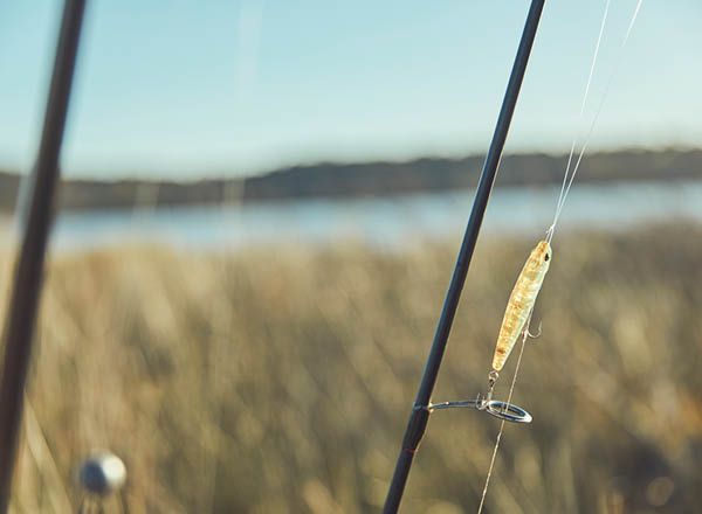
I'm checking: the fishing lure further than 40 centimetres from the camera? Answer in JSON. Answer: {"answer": true}
Tell me the distance from the viewpoint to the spot at (29,235). Give it in centimeters. A rough figure will do. Answer in JSON. Answer: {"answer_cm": 82}
what's the real distance the spot at (27,331) to the fishing lure at (522,303)
Give it in centimeters. A rough figure will do. Answer in JSON. Answer: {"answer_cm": 33}
What is the true 3D distance from the spot at (29,235) to the spot at (41,241)? Give it in centimeters. A rough figure will do. Answer in JSON. Answer: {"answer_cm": 1}
Say the depth of the spot at (41,241). Give it in centimeters. A rough figure will do. Answer in JSON. Answer: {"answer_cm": 82}
Tell me how far into the scene the spot at (27,331) sits, measured from the camera. Give it in centimeters. A rough figure will do. Answer in JSON. Answer: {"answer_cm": 83}
